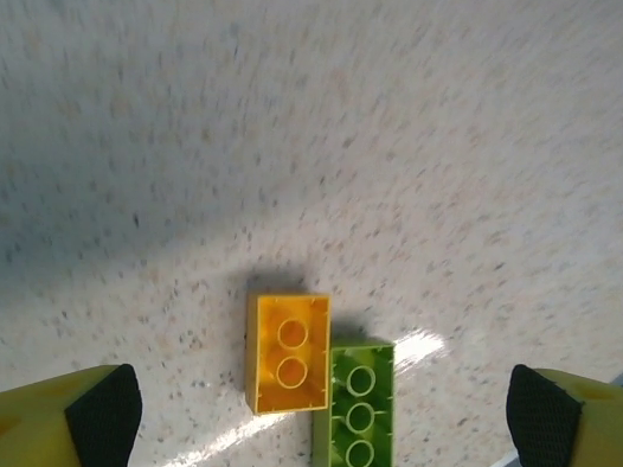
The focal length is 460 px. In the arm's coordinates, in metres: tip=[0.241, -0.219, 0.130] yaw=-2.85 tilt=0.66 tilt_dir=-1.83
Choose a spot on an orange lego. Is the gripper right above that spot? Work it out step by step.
Orange lego: pixel (287, 325)
Going straight down, the gripper lands at: (225, 317)
Gap right in the picture ~ 0.023 m
Gap up in the picture ~ -0.002 m
Picture right, in the arm's axes = (cos(yaw), sin(yaw)) = (cos(-2.85), sin(-2.85)) = (-0.958, -0.287)
Picture up, in the arm's axes = (-sin(yaw), cos(yaw)) = (0.287, -0.958)
Move = gap right * picture right + gap up * picture up = 0.023 * (-0.958, -0.287) + (-0.002) * (0.287, -0.958) = (-0.023, -0.005) m
Target = tip + move = (0.241, -0.219) + (-0.023, -0.005) = (0.218, -0.224) m
Distance to move = sqrt((-0.023)**2 + (-0.005)**2) = 0.024 m
Lined up (within 0.02 m)? 0.024 >= 0.02, so no
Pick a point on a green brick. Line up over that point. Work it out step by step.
Green brick: pixel (353, 432)
Going straight down, the gripper lands at: (225, 317)
Gap right in the picture ~ 0.052 m
Gap up in the picture ~ -0.049 m
Picture right, in the arm's axes = (cos(yaw), sin(yaw)) = (cos(-2.85), sin(-2.85)) = (-0.958, -0.287)
Picture up, in the arm's axes = (-sin(yaw), cos(yaw)) = (0.287, -0.958)
Move = gap right * picture right + gap up * picture up = 0.052 * (-0.958, -0.287) + (-0.049) * (0.287, -0.958) = (-0.064, 0.032) m
Target = tip + move = (0.241, -0.219) + (-0.064, 0.032) = (0.177, -0.187) m
Distance to move = sqrt((-0.064)**2 + 0.032**2) = 0.072 m
Lined up before the move (within 0.02 m)? 0.072 >= 0.02, so no
